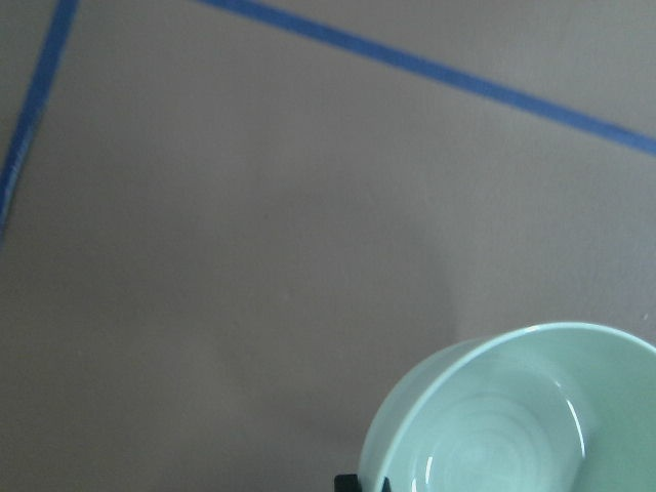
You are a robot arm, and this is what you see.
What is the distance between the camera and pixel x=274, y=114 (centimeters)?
Around 23.8 centimeters.
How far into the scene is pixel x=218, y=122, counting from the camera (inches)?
9.2 inches from the camera.
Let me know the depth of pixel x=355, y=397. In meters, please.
Maybe 0.236 meters.
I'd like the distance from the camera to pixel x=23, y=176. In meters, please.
It's 0.223 meters away.
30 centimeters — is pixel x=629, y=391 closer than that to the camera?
Yes.
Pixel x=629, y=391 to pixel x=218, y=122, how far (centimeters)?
roughly 21.9 centimeters
